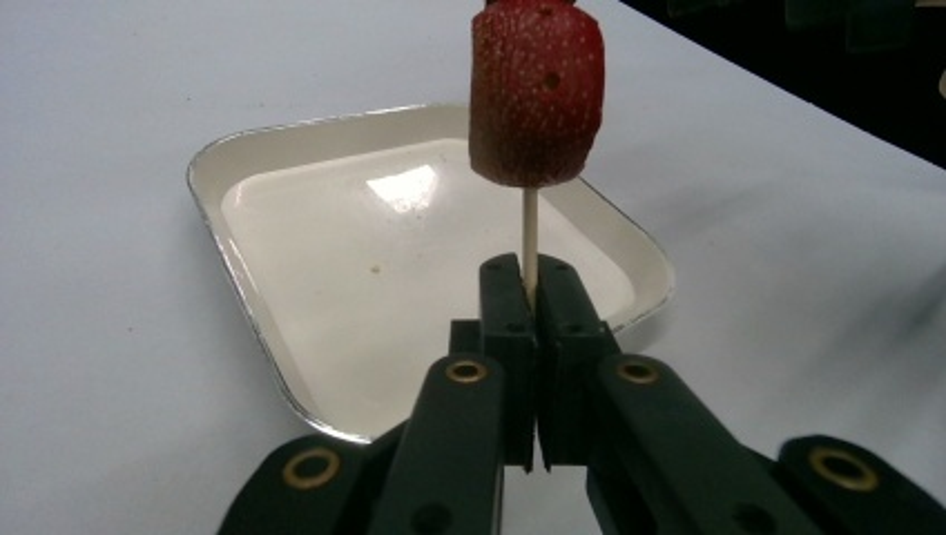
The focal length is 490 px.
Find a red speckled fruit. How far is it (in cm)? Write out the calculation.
Pixel: (536, 83)
Edges: (471, 90), (600, 96)
Span in pixels = √((600 − 471)² + (96 − 90)²) = 129 px
Physical span ≈ 2.2 cm
Distance from the camera = focal length × physical span ÷ span in pixels = 490 × 2.2 ÷ 129 = 8.4 cm
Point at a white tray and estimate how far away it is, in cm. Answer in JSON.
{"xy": [360, 224], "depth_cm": 19.7}
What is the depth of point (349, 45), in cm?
32.2
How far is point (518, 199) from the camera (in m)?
0.23
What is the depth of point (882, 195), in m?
0.31
